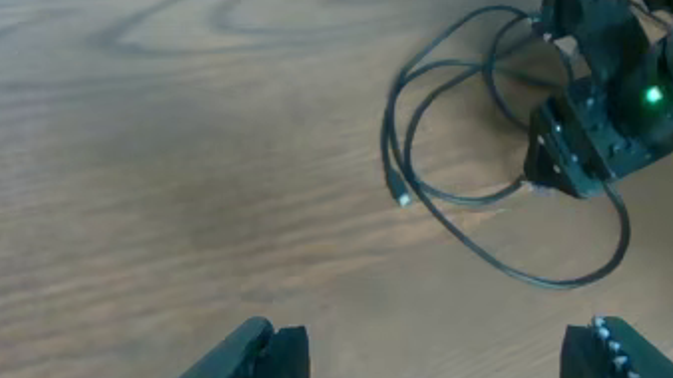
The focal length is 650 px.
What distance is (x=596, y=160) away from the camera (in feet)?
1.23

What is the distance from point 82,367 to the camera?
43.2 cm

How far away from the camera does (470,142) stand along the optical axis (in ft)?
1.75

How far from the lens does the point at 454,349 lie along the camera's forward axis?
45.5cm

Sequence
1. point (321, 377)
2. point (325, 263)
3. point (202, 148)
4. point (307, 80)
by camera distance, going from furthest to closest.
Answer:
point (307, 80) > point (202, 148) > point (325, 263) > point (321, 377)

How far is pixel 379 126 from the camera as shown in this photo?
1.744ft

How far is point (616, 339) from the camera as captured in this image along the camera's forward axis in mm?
79

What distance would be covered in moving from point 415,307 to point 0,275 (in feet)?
0.88

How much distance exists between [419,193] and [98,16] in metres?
0.30

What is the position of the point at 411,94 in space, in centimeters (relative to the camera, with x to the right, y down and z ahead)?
(6.5, -8.1, 54.9)

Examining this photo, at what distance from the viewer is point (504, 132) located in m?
0.54

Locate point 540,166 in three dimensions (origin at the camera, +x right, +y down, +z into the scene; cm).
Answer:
(14.3, -1.6, 43.8)

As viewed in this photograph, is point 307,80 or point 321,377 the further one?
point 307,80

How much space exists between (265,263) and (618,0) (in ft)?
0.99

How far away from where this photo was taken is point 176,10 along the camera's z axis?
56.3 cm

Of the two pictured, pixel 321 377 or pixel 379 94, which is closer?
pixel 321 377

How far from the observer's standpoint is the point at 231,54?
549 mm

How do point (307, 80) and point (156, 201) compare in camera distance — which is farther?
point (307, 80)

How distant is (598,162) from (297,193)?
0.22 metres

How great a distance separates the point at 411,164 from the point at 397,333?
13.4 cm

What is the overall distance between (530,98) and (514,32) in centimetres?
7.7

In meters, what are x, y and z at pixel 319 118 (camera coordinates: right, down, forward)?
(-0.012, -0.058, 0.530)

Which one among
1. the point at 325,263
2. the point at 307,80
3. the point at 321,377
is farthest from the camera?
the point at 307,80
